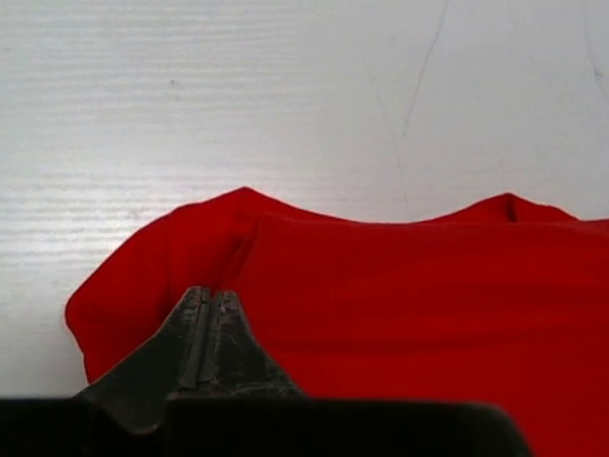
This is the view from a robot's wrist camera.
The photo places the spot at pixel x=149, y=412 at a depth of 7.1 cm.
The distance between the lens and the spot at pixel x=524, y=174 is 30.8 cm.
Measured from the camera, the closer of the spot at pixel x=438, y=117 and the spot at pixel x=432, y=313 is the spot at pixel x=432, y=313.
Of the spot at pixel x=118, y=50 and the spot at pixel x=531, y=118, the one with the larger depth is the spot at pixel x=531, y=118.
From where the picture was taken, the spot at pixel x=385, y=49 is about 29.3 cm away.
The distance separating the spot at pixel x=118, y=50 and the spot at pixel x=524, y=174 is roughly 20.8 cm.
